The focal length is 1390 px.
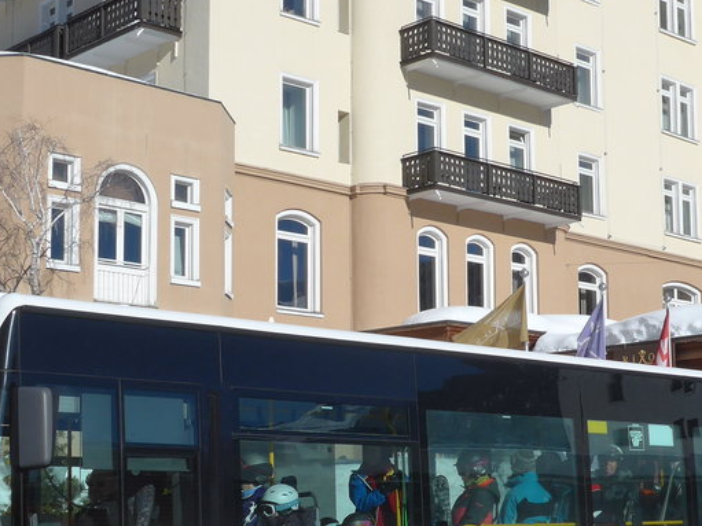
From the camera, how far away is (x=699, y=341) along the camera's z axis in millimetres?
31894

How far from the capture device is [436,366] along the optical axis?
10.7 meters

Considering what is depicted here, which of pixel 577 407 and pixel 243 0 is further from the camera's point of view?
pixel 243 0

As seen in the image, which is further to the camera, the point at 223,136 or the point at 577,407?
the point at 223,136

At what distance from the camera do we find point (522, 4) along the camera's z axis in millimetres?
37647

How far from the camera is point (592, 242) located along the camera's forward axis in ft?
127

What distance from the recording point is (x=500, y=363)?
11.3 meters

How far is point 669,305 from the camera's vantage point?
93.6 feet

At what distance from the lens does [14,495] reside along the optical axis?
8007mm

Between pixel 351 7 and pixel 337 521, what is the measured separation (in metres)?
25.4

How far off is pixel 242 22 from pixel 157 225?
5.93m

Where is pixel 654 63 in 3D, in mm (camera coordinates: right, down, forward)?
(9023, -5881, 41881)

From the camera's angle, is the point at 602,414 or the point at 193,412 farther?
the point at 602,414

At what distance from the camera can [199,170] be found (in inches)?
1130

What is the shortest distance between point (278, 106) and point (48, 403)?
79.5 ft

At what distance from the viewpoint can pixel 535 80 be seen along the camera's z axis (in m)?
35.4

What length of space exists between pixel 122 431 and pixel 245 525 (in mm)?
1127

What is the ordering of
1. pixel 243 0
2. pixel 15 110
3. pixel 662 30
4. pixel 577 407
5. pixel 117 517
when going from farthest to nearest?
pixel 662 30, pixel 243 0, pixel 15 110, pixel 577 407, pixel 117 517

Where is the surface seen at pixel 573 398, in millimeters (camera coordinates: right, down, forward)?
(1907, 1164, 11824)

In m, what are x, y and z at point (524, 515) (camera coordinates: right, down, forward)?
(1.41, 2.05, 11.15)

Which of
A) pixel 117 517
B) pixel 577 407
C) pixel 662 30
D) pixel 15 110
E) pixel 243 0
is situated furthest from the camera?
pixel 662 30

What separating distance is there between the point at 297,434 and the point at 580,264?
29.2 meters

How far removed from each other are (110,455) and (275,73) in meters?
23.8
